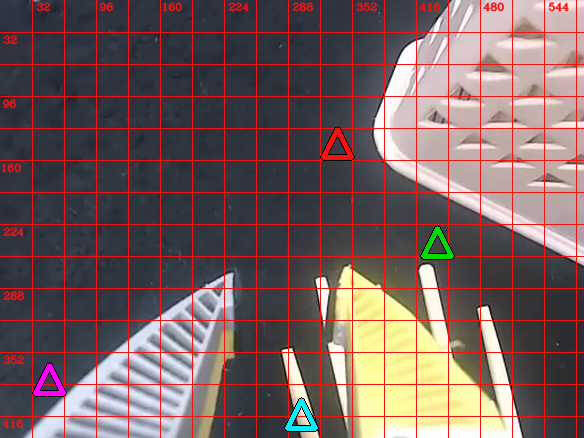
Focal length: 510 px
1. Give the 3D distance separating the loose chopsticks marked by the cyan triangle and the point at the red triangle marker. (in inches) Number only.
4.1
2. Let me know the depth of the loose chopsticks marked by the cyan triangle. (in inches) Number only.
6.6
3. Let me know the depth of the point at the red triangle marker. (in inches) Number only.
8.3
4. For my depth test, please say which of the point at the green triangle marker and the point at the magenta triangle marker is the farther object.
point at the green triangle marker
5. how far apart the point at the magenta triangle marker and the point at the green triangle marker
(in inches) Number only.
5.7
